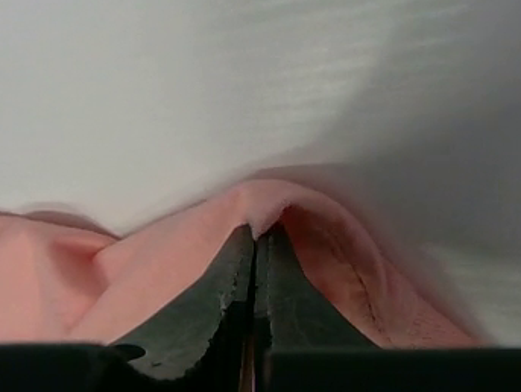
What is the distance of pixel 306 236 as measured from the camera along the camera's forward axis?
15.1cm

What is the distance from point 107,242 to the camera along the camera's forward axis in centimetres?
21.3

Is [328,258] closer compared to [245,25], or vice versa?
[245,25]

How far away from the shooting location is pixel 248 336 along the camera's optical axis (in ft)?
0.270

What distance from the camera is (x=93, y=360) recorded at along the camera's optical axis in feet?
0.115

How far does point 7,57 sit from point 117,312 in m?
0.090

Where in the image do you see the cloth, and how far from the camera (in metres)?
(295,208), 0.147 metres

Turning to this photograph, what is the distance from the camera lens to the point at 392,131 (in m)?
0.124

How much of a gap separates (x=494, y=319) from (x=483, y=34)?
71 mm

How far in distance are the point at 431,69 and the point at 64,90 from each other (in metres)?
0.109

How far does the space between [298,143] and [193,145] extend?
0.107 ft

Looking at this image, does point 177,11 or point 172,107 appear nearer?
point 177,11

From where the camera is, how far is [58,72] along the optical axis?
0.170 m

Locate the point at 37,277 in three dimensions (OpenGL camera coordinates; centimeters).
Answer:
(-8.8, -3.2, -24.2)

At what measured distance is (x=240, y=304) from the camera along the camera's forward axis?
0.096m

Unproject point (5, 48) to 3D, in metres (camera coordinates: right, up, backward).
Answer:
(-0.075, 0.044, -0.177)

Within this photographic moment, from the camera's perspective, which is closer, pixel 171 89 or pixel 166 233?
pixel 171 89

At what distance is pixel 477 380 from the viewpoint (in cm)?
3.3
